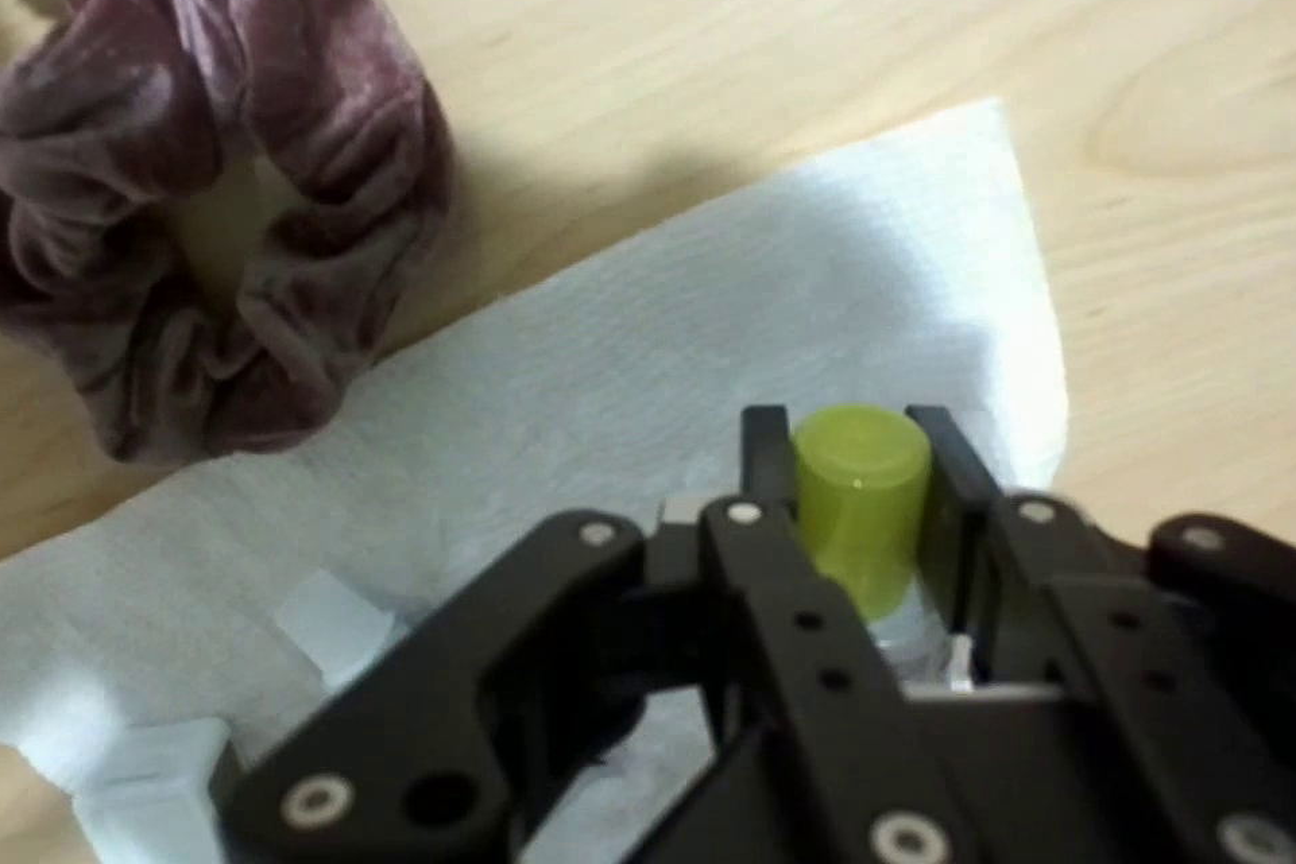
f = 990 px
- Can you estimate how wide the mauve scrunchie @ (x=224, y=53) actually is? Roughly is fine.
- 9 cm.
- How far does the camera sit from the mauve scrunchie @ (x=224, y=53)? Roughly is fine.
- 17 cm.
